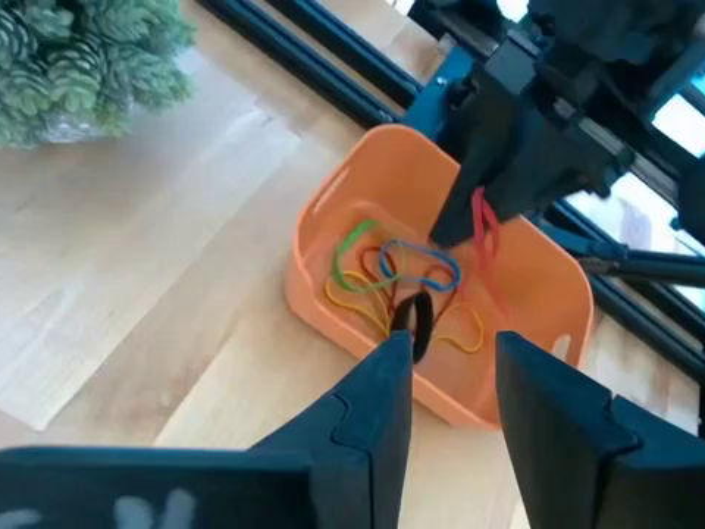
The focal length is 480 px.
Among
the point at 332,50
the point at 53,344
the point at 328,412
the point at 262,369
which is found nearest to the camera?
the point at 328,412

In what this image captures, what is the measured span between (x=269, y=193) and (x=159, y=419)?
0.555 ft

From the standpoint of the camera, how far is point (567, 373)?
7.8 cm

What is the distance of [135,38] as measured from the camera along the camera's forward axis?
24.1 centimetres

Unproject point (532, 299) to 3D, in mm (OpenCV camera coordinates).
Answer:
(144, 28, 369)

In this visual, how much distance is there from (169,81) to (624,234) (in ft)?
1.531

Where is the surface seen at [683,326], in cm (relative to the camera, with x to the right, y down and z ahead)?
(34.6, 6.5, 46.5)

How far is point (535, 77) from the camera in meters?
0.194

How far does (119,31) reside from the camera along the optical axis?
0.776ft

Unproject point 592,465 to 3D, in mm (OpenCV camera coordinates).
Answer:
(31, 26, 57)

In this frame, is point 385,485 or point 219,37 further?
point 219,37

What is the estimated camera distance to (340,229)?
1.194 ft

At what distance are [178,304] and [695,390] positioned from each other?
49.3 cm

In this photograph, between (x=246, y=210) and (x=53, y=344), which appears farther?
(x=246, y=210)

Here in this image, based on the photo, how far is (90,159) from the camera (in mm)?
318

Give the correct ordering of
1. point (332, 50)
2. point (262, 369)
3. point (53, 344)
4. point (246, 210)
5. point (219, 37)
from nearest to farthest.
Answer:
point (53, 344), point (262, 369), point (246, 210), point (219, 37), point (332, 50)

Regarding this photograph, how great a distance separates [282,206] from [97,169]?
0.391ft

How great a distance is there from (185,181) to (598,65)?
263mm

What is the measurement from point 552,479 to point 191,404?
0.250 m

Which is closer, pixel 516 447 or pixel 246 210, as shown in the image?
pixel 516 447

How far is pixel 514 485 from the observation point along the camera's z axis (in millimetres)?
336

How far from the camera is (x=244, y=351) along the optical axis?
1.001 feet

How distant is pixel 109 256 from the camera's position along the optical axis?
0.980ft
